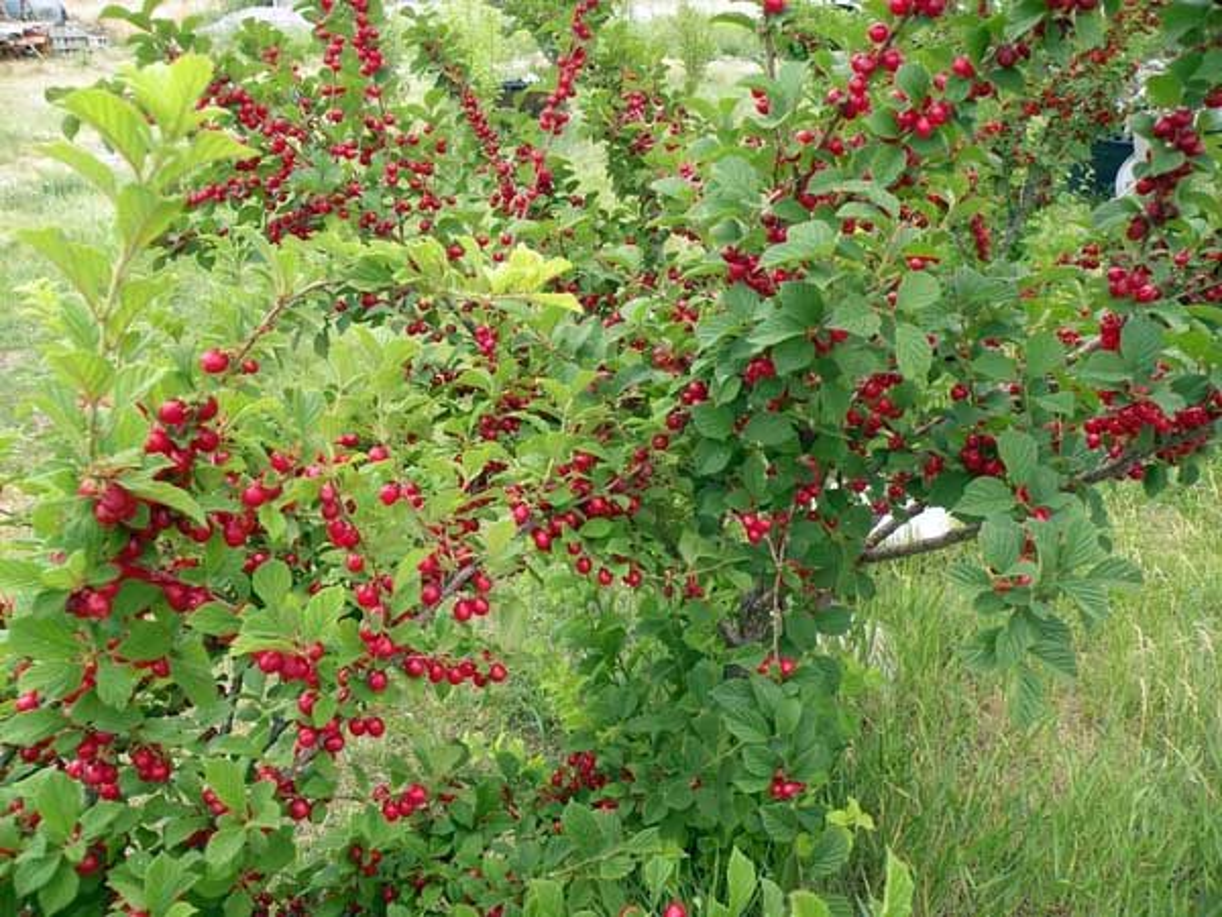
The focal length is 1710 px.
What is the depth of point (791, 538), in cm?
129.0
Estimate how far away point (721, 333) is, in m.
1.147
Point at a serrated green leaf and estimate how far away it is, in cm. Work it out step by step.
Pixel: (113, 123)
Opposite edges: (76, 90), (147, 153)
Size in pixels = sqrt((147 - 76)^2 + (153 - 90)^2) = 95 px
Actual size ≈ 4.6 cm
Depth = focal length * actual size / size in pixels = 1710 * 4.6 / 95 = 82.8 cm
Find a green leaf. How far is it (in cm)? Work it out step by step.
Pixel: (72, 261)
Opposite edges: (19, 231), (104, 288)
Size in pixels = sqrt((104 - 19)^2 + (288 - 231)^2) = 102 px
Actual size ≈ 5.3 cm
Depth = focal length * actual size / size in pixels = 1710 * 5.3 / 102 = 88.9 cm
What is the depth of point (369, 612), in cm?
104.7
